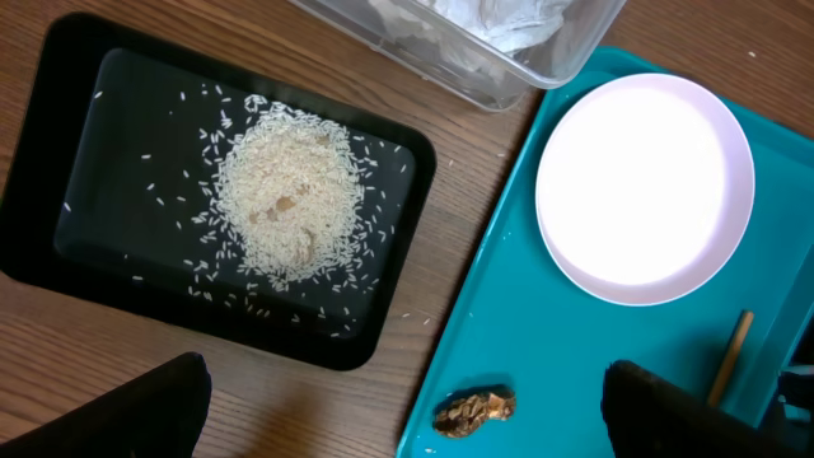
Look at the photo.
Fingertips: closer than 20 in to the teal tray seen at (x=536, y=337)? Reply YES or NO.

YES

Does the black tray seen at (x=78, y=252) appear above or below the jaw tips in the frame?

above

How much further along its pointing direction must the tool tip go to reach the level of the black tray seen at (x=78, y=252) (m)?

roughly 0.204 m

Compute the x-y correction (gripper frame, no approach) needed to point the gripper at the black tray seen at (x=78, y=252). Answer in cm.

25.4 cm to the left; 8.2 cm down

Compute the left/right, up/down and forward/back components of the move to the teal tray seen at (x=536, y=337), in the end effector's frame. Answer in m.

0.111 m to the right; 0.168 m down; 0.209 m forward

